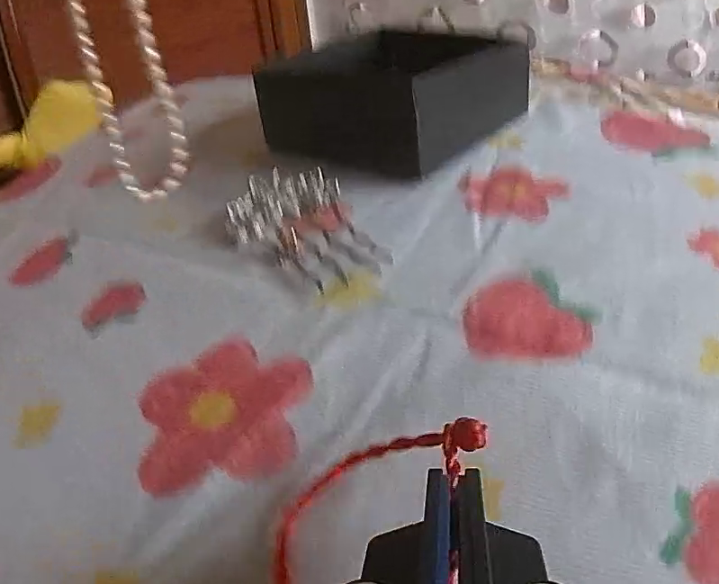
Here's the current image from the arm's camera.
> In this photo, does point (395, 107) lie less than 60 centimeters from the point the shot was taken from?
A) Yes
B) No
A
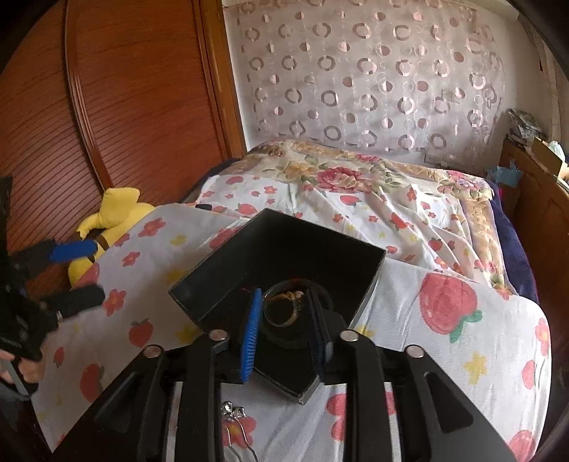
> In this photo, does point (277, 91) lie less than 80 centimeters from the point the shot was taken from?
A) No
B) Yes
A
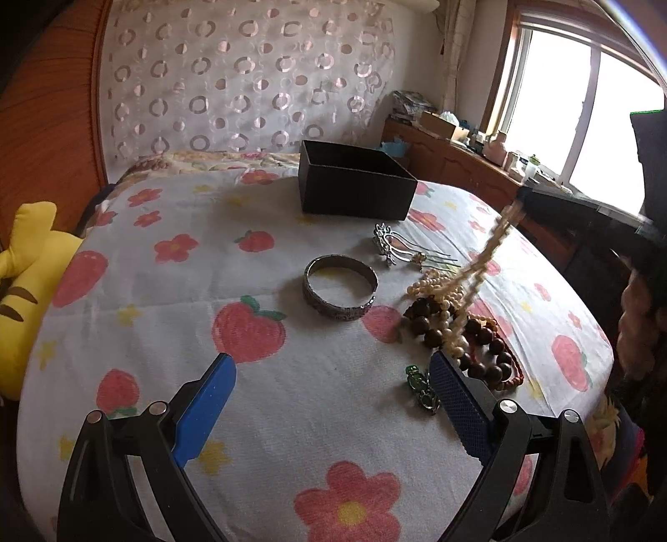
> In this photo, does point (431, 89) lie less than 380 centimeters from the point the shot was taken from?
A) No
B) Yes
B
